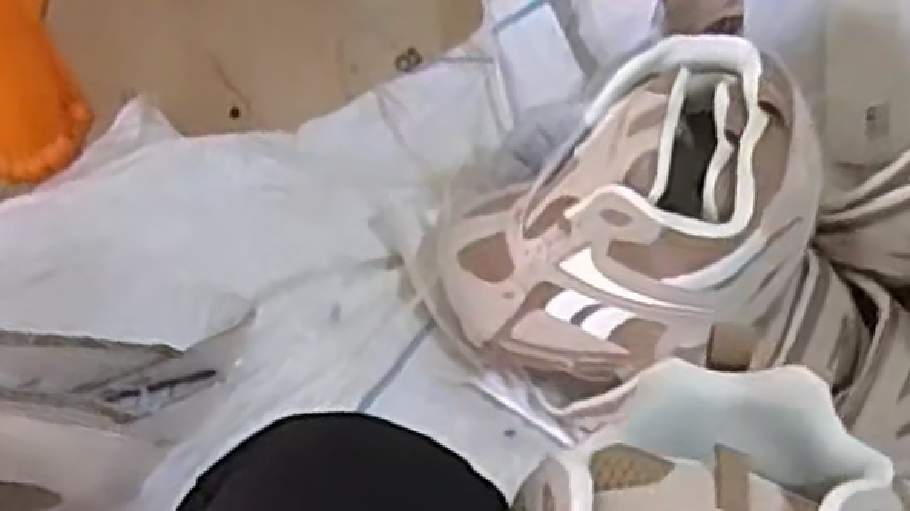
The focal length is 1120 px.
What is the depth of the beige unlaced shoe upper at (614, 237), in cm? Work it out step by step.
Edges: (436, 235), (814, 235)
True span ≈ 22.0 cm
Apparent span = 814 - 436 = 378 px
Distance from the camera = focal length × true span / apparent span = 1120 × 22.0 / 378 = 65.2 cm
